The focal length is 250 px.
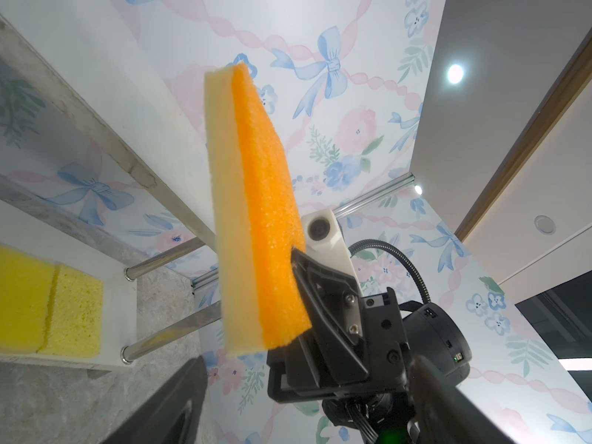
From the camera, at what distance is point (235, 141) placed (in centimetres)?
10.5

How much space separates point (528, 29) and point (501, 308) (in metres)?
1.341

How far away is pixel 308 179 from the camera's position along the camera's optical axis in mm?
811

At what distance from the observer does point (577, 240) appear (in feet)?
4.931

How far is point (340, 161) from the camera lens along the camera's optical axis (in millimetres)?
799

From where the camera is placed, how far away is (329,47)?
52.9cm

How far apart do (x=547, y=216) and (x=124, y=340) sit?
234.0cm

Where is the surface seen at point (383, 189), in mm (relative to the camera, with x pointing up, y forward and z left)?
(122, 987, -353)

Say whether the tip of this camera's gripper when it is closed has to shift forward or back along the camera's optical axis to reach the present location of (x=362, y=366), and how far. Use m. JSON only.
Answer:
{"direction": "forward", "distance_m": 0.046}

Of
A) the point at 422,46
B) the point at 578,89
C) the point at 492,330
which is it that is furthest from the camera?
the point at 578,89

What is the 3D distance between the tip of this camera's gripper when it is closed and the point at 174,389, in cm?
4.4

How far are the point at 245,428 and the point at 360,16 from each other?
1.042 m

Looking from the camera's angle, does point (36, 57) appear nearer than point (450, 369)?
Yes

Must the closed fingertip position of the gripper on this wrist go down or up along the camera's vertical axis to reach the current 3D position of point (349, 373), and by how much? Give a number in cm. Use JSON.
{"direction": "down", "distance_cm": 2.8}

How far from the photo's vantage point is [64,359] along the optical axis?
1.174 ft

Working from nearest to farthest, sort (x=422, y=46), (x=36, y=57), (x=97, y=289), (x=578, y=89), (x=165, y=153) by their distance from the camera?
(x=36, y=57) → (x=165, y=153) → (x=97, y=289) → (x=422, y=46) → (x=578, y=89)

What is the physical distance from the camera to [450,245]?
83.9cm

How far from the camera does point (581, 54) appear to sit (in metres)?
1.183

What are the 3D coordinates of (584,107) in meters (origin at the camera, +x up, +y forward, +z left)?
(0.559, 1.239, -1.513)

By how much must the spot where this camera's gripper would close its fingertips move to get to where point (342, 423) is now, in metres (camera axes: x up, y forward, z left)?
(-0.107, 0.114, -0.036)

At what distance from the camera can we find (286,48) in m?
0.502

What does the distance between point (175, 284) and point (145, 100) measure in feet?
2.298

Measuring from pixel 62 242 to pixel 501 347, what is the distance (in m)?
1.043

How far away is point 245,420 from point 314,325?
82.7 centimetres

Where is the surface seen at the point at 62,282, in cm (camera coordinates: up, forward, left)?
(-8.5, 38.7, 34.8)

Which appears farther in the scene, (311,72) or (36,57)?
(311,72)

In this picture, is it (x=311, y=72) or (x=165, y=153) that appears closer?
(x=165, y=153)
